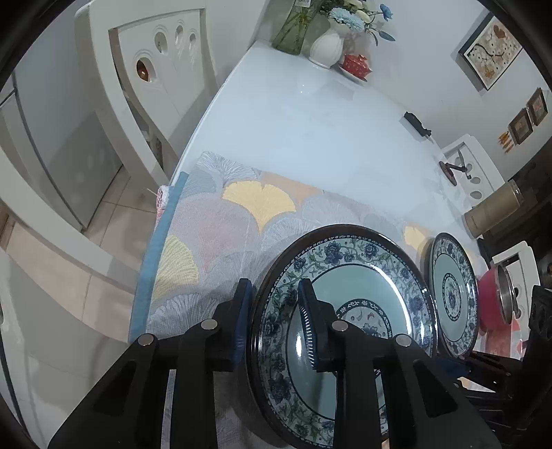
Comparing the spot at (406, 82) and the spot at (196, 326), the smaller distance from the camera belongs to the spot at (196, 326).
Along the depth axis, the spot at (345, 172) lies beyond the spot at (161, 323) by 143 millimeters.
In this image, the depth of the spot at (124, 185) is roughly 871 millimeters.
distance from the spot at (140, 282) to the spot at (196, 326) is roughly 54 millimeters
In this photo, of the spot at (257, 56) and the spot at (140, 282), the more distant one is the spot at (257, 56).
The distance separating the spot at (124, 185) and the spot at (406, 82) is roughly 1373 millimeters.
The actual distance between the spot at (257, 56) and the spot at (161, 323) is close to 531 millimeters.
